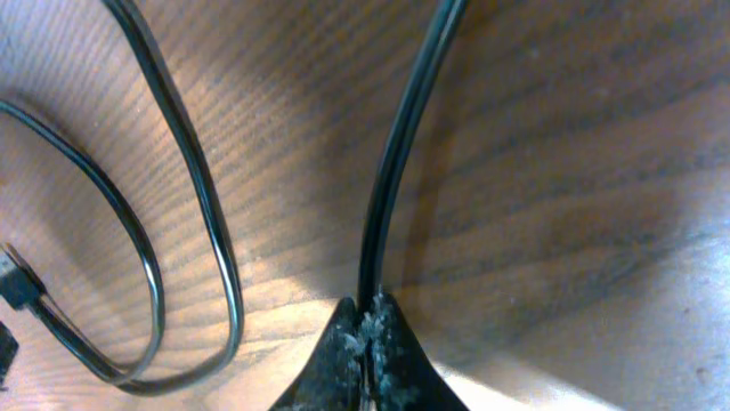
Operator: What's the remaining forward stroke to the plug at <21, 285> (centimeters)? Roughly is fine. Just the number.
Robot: 10
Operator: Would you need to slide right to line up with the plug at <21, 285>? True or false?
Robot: false
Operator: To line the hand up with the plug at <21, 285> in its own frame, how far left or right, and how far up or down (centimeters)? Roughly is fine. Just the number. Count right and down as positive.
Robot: -19, 6
